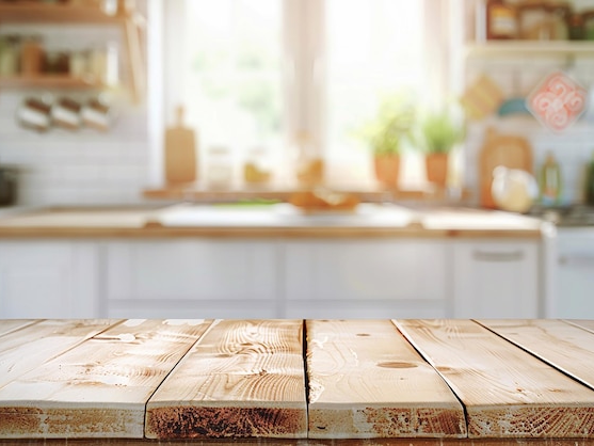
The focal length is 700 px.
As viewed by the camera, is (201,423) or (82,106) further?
(82,106)

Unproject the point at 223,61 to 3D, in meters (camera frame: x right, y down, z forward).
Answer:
(-0.36, -0.79, 3.40)

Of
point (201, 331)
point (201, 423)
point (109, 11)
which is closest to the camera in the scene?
point (201, 423)

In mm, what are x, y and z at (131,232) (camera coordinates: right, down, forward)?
(-558, 31, 2368)

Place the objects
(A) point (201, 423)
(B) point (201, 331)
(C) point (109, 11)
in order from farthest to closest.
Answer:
(C) point (109, 11)
(B) point (201, 331)
(A) point (201, 423)

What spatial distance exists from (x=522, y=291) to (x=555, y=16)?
4.93 feet

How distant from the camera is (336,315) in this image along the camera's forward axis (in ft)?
7.75

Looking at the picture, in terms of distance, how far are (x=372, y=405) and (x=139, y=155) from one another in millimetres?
2786

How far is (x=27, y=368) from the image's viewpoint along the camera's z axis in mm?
747

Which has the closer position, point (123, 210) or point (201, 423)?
point (201, 423)

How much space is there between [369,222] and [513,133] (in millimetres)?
1214

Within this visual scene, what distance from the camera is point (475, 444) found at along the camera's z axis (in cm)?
63

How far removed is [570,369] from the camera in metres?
0.75

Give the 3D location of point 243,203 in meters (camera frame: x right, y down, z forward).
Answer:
(-0.23, -0.09, 3.04)

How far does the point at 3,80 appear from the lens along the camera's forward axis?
9.79ft

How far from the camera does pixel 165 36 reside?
3406 millimetres

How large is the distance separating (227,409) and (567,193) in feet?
9.92

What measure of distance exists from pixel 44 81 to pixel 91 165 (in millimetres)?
445

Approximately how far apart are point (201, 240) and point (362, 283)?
1.87 ft

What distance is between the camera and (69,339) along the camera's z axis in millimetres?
905

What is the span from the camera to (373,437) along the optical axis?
24.8 inches

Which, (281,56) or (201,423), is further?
(281,56)

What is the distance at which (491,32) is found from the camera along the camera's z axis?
3.11 m
